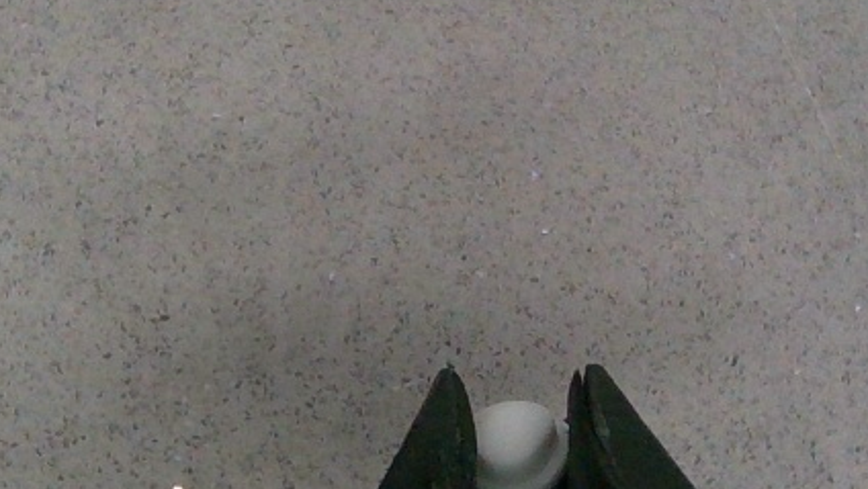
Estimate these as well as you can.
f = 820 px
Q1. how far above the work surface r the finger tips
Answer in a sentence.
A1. To bring its tips level with the work surface, the hand must descend 21.2 cm.

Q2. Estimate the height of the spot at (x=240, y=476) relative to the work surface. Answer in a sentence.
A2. Relative to the work surface, the height of the spot at (x=240, y=476) is 0.0 cm.

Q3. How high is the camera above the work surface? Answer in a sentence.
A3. The camera is 31.1 cm above the work surface.

